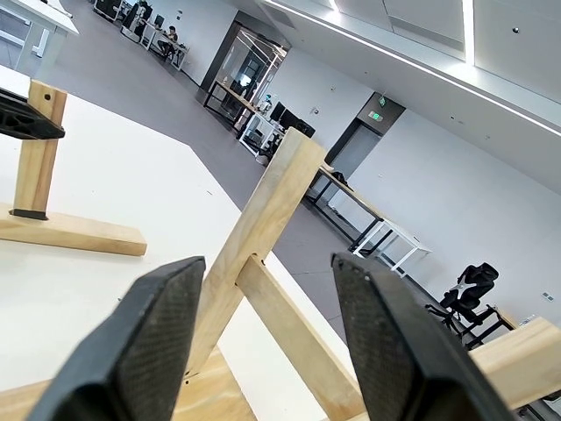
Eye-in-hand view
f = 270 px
- the point at <184, 278>/the point at <220, 385> closer to camera: point at <184, 278>
- which farther the point at <95, 298> vs the point at <13, 349>: point at <95, 298>
- lens-to-point at <162, 303> distance (centimeters): 7
- line length the point at <13, 349> to the point at <24, 232> (centimeters): 12
- the point at <292, 135> depth from viewpoint (centimeters): 17
- distance from camera to the point at <24, 232> (centimeters): 25
- Distance (the point at <292, 135>, the point at <184, 278>) (centimeters): 12
- measured distance the point at <162, 303> to the point at <95, 298> (centimeters): 23
